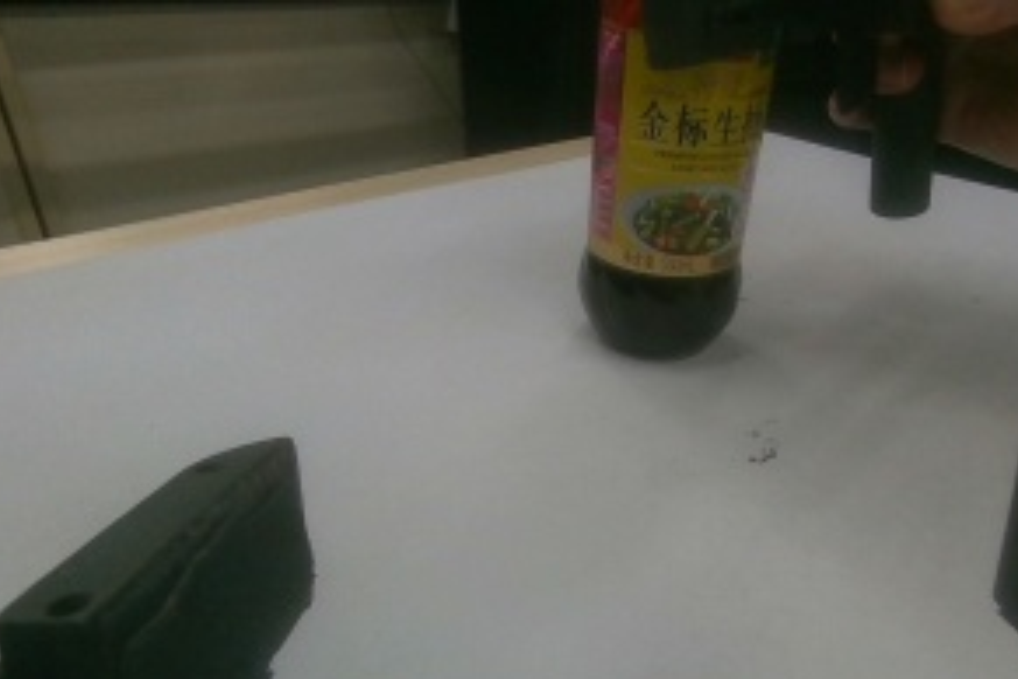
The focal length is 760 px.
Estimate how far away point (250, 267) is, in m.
0.352
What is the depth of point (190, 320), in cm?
30.7
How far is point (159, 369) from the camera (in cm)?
27.4
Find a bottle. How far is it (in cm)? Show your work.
Position in the image: (680, 117)
Edges: (662, 359), (684, 69)
Apparent size = √((684 - 662)² + (359 - 69)²) = 291 px
True size ≈ 10.3 cm
Distance from the camera = focal length · true size / apparent size = 760 · 10.3 / 291 = 26.9 cm
